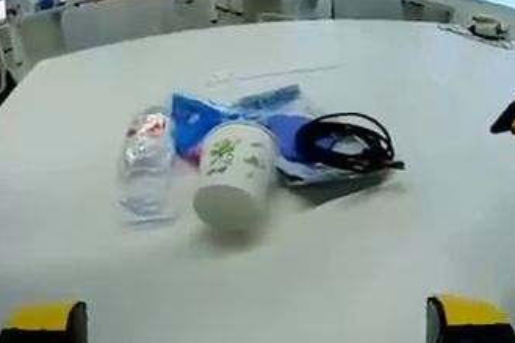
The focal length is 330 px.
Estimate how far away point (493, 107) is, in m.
0.514
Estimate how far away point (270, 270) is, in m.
0.239
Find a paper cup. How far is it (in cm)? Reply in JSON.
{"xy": [232, 177], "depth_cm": 25.1}
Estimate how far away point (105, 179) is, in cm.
34.3
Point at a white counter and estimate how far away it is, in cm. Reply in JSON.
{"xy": [263, 303], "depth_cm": 21.3}
